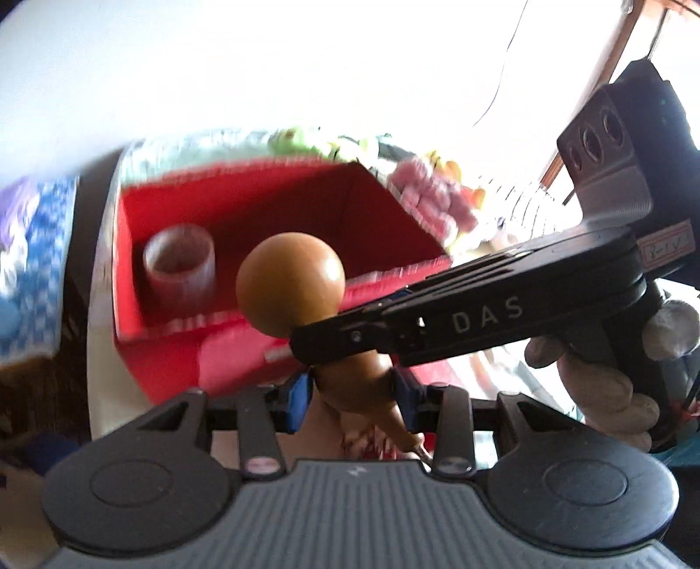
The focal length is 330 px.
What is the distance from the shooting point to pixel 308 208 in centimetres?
41.9

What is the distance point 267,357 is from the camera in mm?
264

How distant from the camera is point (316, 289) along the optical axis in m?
0.139

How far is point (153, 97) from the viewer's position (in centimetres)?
48.3

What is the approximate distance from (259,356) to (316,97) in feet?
2.200

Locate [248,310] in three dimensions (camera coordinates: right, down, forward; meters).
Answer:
(-0.052, 0.009, 0.143)

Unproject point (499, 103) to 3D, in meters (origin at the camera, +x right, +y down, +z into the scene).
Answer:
(0.487, -0.666, 0.945)

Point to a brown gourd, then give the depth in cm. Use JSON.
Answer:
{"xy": [290, 288], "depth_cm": 13.5}

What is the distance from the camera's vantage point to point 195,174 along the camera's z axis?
292 millimetres

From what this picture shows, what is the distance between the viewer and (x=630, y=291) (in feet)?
0.220

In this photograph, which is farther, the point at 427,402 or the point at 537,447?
the point at 427,402

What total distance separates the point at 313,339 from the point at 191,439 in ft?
0.213

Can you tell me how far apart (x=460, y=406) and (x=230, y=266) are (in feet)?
1.201

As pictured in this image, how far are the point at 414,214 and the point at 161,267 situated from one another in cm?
30.4

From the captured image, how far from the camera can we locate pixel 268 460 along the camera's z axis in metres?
0.062

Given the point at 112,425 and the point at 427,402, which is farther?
the point at 112,425

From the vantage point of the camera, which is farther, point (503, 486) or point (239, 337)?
point (239, 337)

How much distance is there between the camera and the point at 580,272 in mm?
74

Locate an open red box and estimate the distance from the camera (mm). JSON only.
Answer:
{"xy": [280, 210], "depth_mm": 397}
